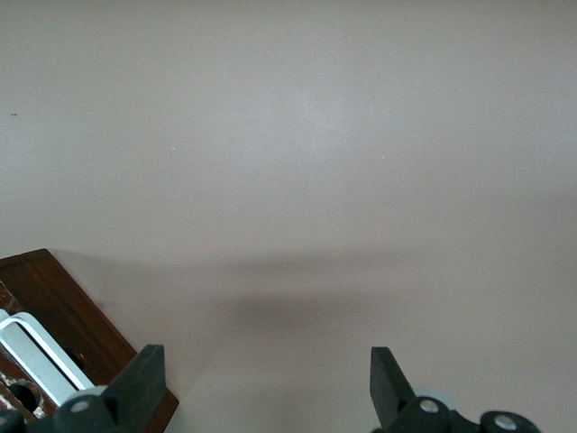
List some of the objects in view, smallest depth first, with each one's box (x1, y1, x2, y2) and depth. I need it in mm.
1. silver metal handle: [0, 309, 94, 406]; 429 mm
2. dark brown wooden box: [0, 249, 179, 433]; 517 mm

